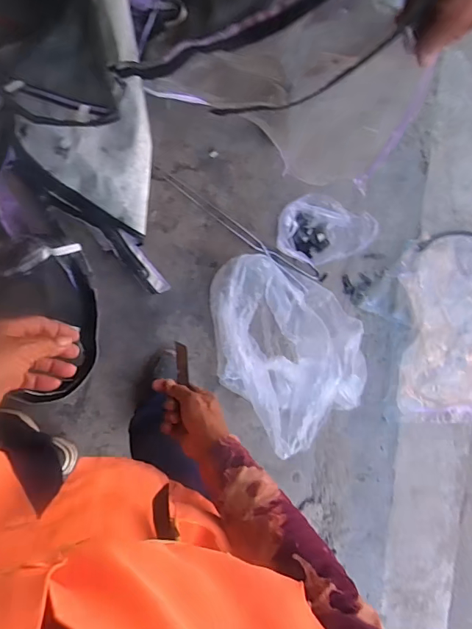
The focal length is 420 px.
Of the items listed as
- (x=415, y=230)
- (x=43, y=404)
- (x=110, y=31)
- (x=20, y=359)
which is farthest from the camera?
(x=415, y=230)

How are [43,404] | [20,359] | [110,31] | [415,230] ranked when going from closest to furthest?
1. [20,359]
2. [110,31]
3. [43,404]
4. [415,230]

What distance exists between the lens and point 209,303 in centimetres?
125.9

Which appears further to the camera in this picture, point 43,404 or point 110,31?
point 43,404

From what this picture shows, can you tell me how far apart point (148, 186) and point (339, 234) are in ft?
1.89

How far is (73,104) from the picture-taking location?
3.561 ft

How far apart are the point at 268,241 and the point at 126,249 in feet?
1.39

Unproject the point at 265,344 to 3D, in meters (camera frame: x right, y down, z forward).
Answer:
(0.092, 0.092, 1.305)

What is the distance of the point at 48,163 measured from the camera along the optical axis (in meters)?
1.15

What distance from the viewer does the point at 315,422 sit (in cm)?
109.9

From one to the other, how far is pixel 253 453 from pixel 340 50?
1131 mm

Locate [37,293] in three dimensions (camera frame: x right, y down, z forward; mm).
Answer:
(-516, -55, 1098)

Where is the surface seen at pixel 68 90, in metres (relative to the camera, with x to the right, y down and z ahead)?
(-0.464, -0.621, 1.170)

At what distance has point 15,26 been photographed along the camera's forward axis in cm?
121.2

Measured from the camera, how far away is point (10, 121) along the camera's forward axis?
43.13 inches

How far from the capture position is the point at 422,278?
4.372ft

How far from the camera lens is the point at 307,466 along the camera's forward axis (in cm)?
135.3

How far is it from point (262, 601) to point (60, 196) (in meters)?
1.16

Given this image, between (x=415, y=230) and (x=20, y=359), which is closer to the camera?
(x=20, y=359)

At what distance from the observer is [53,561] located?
0.28 metres

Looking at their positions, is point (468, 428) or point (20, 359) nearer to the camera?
point (20, 359)

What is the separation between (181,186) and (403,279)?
74.9 cm

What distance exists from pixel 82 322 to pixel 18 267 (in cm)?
21.9
